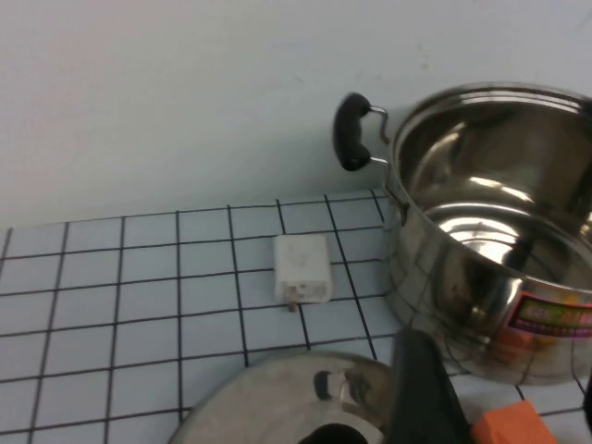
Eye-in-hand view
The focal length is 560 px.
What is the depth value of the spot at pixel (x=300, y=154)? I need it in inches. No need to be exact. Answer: That's 22 inches.
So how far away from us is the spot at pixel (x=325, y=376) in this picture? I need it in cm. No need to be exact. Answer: It's roughly 40 centimeters from the lens.
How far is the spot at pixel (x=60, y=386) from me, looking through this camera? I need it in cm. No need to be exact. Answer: Depth: 40 centimeters.
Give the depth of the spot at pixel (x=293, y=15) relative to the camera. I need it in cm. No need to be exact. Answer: It's about 46 centimeters away.
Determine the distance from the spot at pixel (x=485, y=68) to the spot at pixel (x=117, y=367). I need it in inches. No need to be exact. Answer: Somewhere around 16 inches.
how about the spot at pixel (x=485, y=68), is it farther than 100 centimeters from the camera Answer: No
